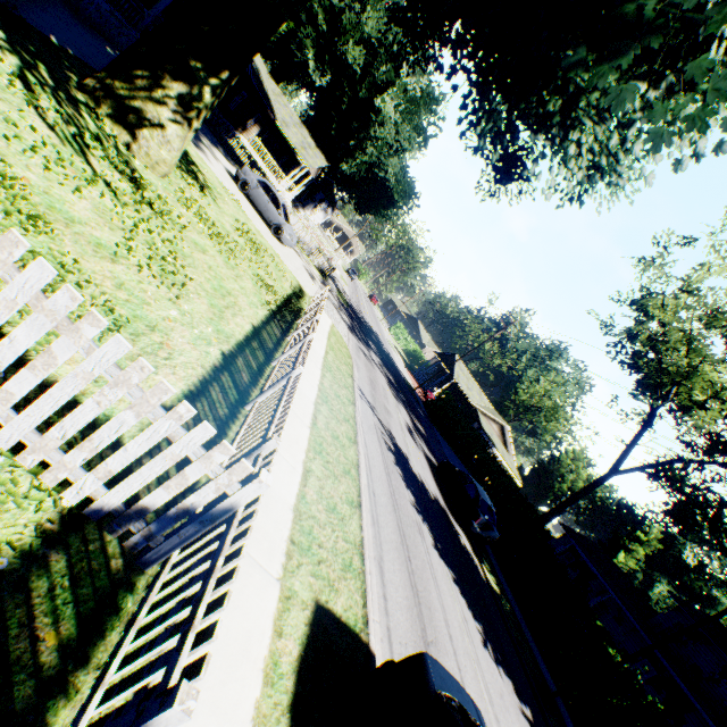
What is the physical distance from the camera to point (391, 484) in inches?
454

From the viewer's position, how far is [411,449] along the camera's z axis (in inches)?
704

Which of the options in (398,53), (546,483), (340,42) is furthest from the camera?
(546,483)

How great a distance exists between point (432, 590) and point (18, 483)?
8.95m

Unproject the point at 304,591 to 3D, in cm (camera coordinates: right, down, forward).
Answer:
(-79, 307, 490)

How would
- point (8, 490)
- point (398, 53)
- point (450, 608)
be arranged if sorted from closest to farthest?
point (8, 490) < point (450, 608) < point (398, 53)

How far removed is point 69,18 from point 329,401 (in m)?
15.8

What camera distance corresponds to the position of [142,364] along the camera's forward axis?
2.74 meters

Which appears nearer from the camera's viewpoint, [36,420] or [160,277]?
[36,420]

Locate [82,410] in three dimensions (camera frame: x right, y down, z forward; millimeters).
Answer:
(-2196, 368, 2840)

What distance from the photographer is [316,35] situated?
36.9 m

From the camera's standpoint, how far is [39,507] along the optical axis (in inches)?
115

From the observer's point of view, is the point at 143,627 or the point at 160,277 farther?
the point at 160,277

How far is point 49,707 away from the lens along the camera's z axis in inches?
91.9

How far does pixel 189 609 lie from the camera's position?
2.56 m

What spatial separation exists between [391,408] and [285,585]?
15.5 m

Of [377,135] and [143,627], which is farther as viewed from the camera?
[377,135]

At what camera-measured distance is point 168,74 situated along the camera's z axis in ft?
31.0

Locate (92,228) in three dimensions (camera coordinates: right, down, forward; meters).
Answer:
(-4.46, -2.21, 5.98)

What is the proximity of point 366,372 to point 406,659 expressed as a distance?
52.8 ft

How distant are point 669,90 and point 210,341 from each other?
1105 cm

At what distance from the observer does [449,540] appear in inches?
530

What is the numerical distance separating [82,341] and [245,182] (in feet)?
69.1
